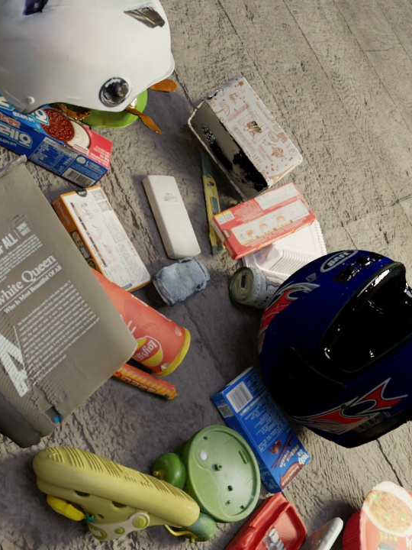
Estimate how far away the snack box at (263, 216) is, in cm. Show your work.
Edge pixels: (220, 239), (305, 200)
Real span parallel to the image plane ≈ 14.6 cm
Span in the image = √((305 - 220)² + (239 - 200)²) = 94 px
Focal length ≈ 700 px
Depth = focal length · real span / span in the image = 700 · 14.6 / 94 = 108.7 cm
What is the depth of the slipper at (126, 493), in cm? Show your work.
Edge pixels: (32, 459), (194, 522)
Real span parallel to the image plane ≈ 18.5 cm
Span in the image = √((194 - 32)² + (522 - 459)²) = 174 px
Depth = focal length · real span / span in the image = 700 · 18.5 / 174 = 74.4 cm
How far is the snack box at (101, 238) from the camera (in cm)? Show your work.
Edge pixels: (74, 191), (130, 292)
Real span parallel to the image plane ≈ 15.4 cm
Span in the image = √((130 - 74)² + (292 - 191)²) = 115 px
Depth = focal length · real span / span in the image = 700 · 15.4 / 115 = 93.7 cm
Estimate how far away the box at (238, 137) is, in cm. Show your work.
Edge pixels: (209, 94), (276, 183)
Real span parallel to the image plane ≈ 19.0 cm
Span in the image = √((276 - 209)² + (183 - 94)²) = 111 px
Depth = focal length · real span / span in the image = 700 · 19.0 / 111 = 119.8 cm
